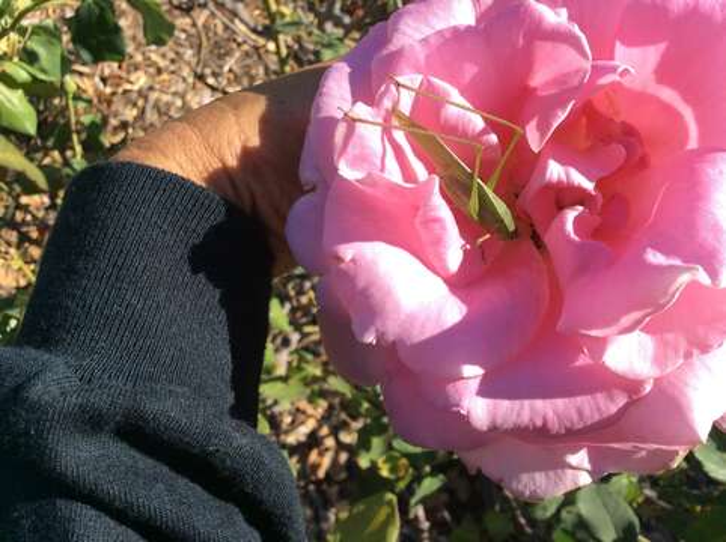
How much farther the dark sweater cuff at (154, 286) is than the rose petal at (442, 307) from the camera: 3.2 inches.
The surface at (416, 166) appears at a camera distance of 16.6 inches.
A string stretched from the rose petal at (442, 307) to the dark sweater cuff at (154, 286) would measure 4.7 inches.
